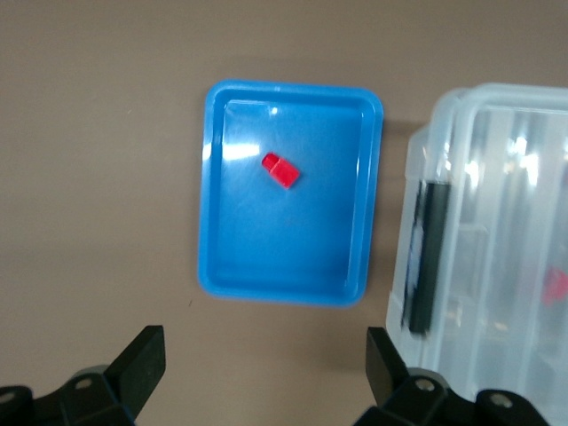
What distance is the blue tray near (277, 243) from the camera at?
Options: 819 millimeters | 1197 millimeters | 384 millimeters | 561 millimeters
561 millimeters
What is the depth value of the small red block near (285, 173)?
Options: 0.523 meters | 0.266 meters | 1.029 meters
0.523 meters
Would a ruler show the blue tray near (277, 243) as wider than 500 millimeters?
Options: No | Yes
No
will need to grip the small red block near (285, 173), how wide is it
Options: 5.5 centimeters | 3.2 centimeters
3.2 centimeters
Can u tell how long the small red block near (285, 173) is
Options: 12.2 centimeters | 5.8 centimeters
5.8 centimeters
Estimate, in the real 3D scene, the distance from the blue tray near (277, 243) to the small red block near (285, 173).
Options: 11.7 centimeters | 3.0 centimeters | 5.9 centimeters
11.7 centimeters
